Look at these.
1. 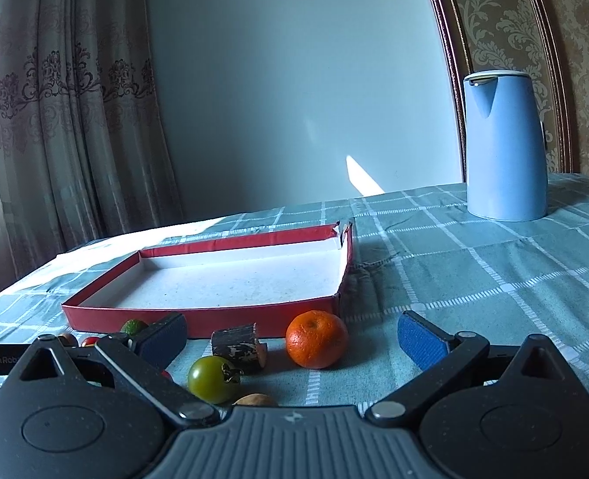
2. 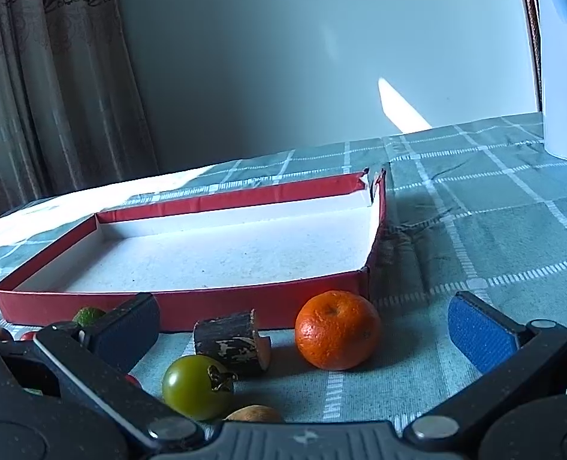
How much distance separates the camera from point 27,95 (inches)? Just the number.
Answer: 40.9
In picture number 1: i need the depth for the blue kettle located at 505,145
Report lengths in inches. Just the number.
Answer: 15.4
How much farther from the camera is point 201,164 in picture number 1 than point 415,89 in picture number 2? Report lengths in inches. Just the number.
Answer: 11.5
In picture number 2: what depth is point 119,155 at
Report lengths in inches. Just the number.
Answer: 54.1
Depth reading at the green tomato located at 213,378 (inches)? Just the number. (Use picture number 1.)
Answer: 7.4
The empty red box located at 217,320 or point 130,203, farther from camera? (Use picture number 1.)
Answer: point 130,203
